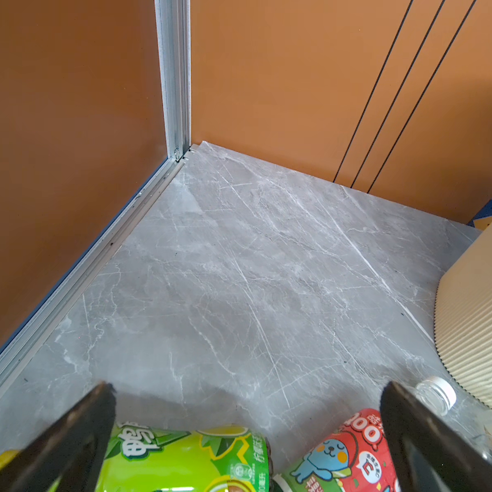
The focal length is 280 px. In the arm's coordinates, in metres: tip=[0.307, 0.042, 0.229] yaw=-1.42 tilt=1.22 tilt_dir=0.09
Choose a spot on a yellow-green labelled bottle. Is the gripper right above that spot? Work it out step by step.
Yellow-green labelled bottle: at (179, 455)
Where the gripper would land: (214, 462)
Offset right in the picture ≈ -0.026 m
Offset up in the picture ≈ 0.004 m
Picture right, in the arm's axes = (cos(yaw), sin(yaw)) = (cos(-1.42), sin(-1.42)) = (0.150, -0.989)
Picture up, in the arm's axes = (-sin(yaw), cos(yaw)) = (0.989, 0.150)
Move = offset right · picture right + offset up · picture up = -0.026 · (0.150, -0.989) + 0.004 · (0.989, 0.150) = (0.000, 0.026) m
New position = tip + move = (0.307, 0.042) + (0.000, 0.026) = (0.307, 0.068) m
Distance to move = √(0.000² + 0.026²) = 0.026 m
Lined up (within 0.02 m)? 0.026 ≥ 0.02, so no
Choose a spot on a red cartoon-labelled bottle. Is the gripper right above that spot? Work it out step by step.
Red cartoon-labelled bottle: at (341, 455)
Where the gripper would land: (214, 462)
Offset right in the picture ≈ 0.105 m
Offset up in the picture ≈ 0.005 m
Picture right, in the arm's axes = (cos(yaw), sin(yaw)) = (cos(-1.42), sin(-1.42)) = (0.150, -0.989)
Picture up, in the arm's axes = (-sin(yaw), cos(yaw)) = (0.989, 0.150)
Move = offset right · picture right + offset up · picture up = 0.105 · (0.150, -0.989) + 0.005 · (0.989, 0.150) = (0.021, -0.103) m
New position = tip + move = (0.307, 0.042) + (0.021, -0.103) = (0.328, -0.061) m
Distance to move = √(0.021² + (-0.103)²) = 0.105 m
Lined up (within 0.02 m)? 0.105 ≥ 0.02, so no
